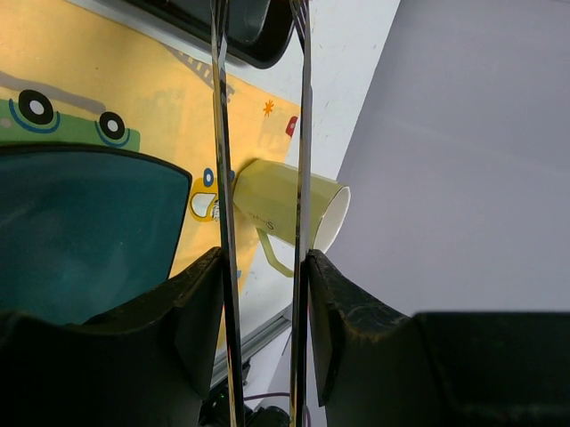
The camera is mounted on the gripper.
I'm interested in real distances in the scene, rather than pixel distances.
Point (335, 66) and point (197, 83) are 27 centimeters apart.
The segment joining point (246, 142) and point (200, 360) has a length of 30 centimeters.
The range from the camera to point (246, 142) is 37 centimeters.
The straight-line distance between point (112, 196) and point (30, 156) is 6 centimeters.
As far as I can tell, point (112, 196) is 23 centimeters from the camera.
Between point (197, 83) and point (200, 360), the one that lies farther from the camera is point (197, 83).
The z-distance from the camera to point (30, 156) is 18 centimeters.
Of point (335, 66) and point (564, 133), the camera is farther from point (564, 133).
